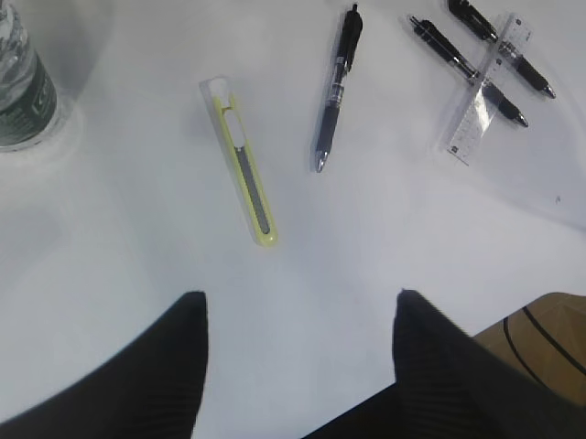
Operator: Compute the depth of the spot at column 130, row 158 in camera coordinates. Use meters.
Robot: 0.313 m or so.
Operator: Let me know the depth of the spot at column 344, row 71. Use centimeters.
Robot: Around 36.6 cm.
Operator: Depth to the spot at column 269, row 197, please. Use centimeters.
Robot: About 34.1 cm.
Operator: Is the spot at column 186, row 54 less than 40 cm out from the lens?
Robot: Yes.
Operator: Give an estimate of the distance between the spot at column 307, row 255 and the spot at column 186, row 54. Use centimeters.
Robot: 17.5 cm or so.
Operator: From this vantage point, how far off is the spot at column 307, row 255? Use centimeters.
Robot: Approximately 34.5 cm.
